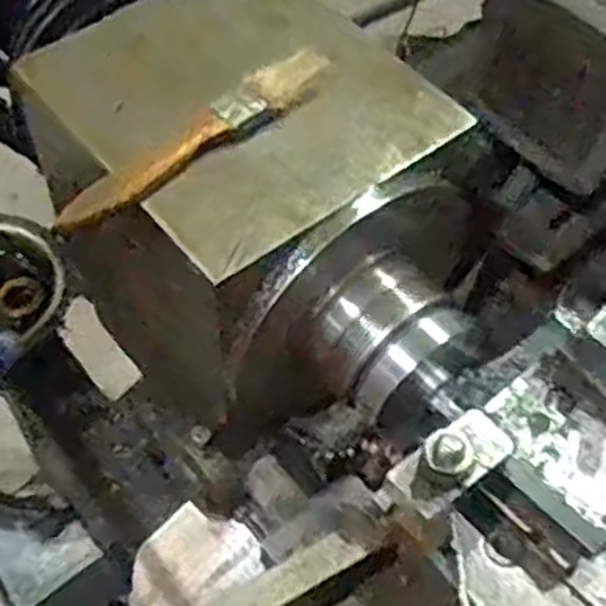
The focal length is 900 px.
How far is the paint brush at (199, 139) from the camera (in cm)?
39.9
